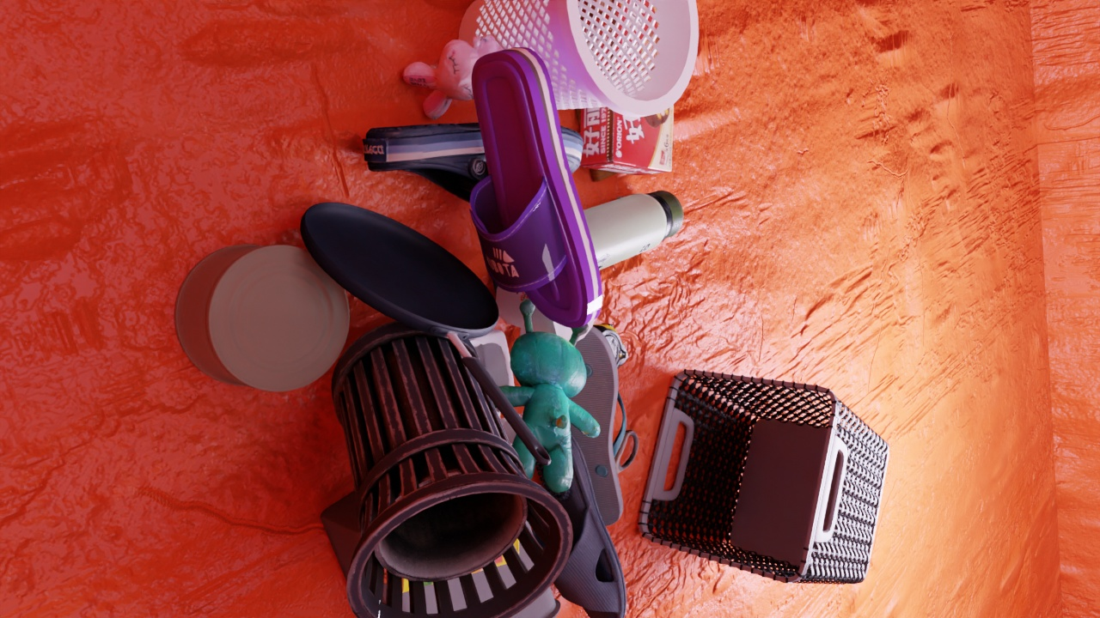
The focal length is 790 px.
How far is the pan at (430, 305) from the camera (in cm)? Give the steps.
Edge pixels: (301, 231), (548, 453)
Physical size parallel to the image plane ≈ 28.5 cm
Apparent size = √((548 − 301)² + (453 − 231)²) = 332 px
Depth = focal length × physical size ÷ apparent size = 790 × 28.5 ÷ 332 = 67.8 cm
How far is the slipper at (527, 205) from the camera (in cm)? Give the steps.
Edge pixels: (490, 53), (561, 325)
Physical size parallel to the image plane ≈ 26.1 cm
Apparent size = √((561 − 490)² + (325 − 53)²) = 281 px
Depth = focal length × physical size ÷ apparent size = 790 × 26.1 ÷ 281 = 73.4 cm
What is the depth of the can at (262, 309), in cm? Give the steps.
Edge pixels: (175, 318), (349, 318)
Physical size parallel to the image plane ≈ 15.2 cm
Apparent size = 349 − 175 = 174 px
Depth = focal length × physical size ÷ apparent size = 790 × 15.2 ÷ 174 = 69.0 cm
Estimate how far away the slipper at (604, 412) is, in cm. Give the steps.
Edge pixels: (595, 328), (603, 520)
Physical size parallel to the image plane ≈ 23.8 cm
Apparent size = √((603 − 595)² + (520 − 328)²) = 192 px
Depth = focal length × physical size ÷ apparent size = 790 × 23.8 ÷ 192 = 97.9 cm
